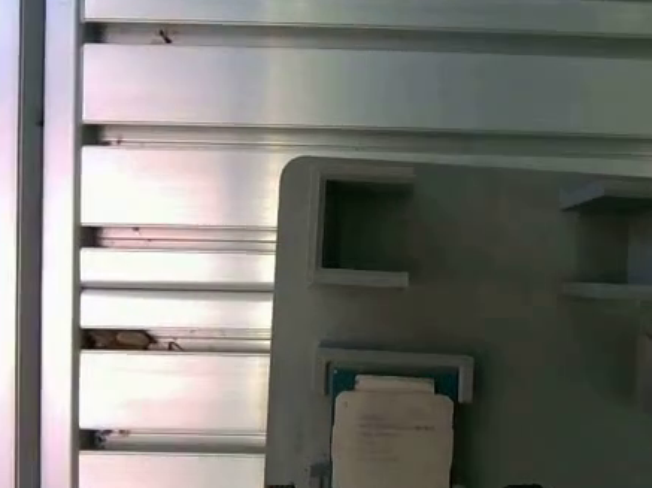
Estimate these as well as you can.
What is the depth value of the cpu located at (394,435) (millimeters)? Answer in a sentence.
Measured from the camera, the cpu located at (394,435) is 206 millimeters away.
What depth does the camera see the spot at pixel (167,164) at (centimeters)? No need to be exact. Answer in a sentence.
The z-distance from the camera to the spot at pixel (167,164) is 23 centimeters.
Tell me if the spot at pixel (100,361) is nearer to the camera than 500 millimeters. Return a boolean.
true
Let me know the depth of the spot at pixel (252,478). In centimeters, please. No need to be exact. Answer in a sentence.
The camera sees the spot at pixel (252,478) at a depth of 23 centimeters.
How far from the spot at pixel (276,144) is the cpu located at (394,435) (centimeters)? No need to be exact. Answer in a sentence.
In the real scene, the cpu located at (394,435) and the spot at pixel (276,144) are separated by 12 centimeters, point to point.
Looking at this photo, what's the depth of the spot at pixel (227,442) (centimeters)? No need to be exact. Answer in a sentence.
The z-distance from the camera to the spot at pixel (227,442) is 23 centimeters.
